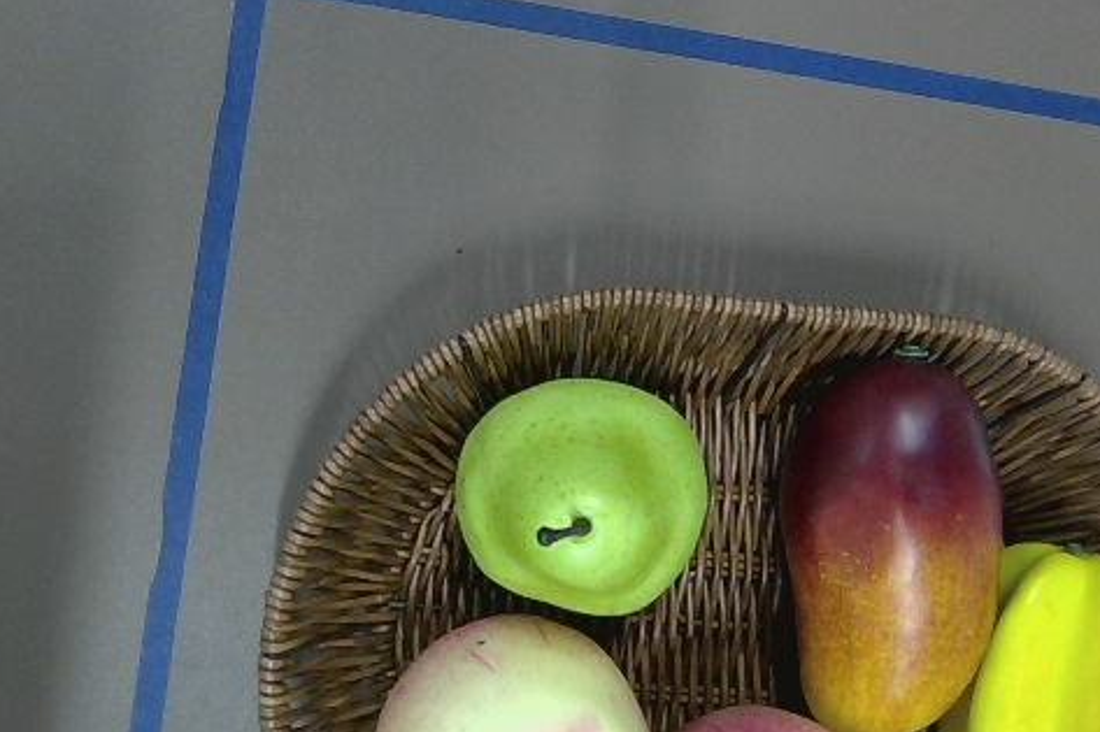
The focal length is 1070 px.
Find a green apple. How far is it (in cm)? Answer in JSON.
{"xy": [584, 493], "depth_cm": 28.5}
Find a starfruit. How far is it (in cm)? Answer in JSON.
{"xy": [1068, 679], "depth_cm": 32.8}
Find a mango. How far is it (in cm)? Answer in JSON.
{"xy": [889, 544], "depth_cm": 32.3}
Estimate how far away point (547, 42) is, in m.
0.370
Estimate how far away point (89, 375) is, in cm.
34.9
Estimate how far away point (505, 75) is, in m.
0.368
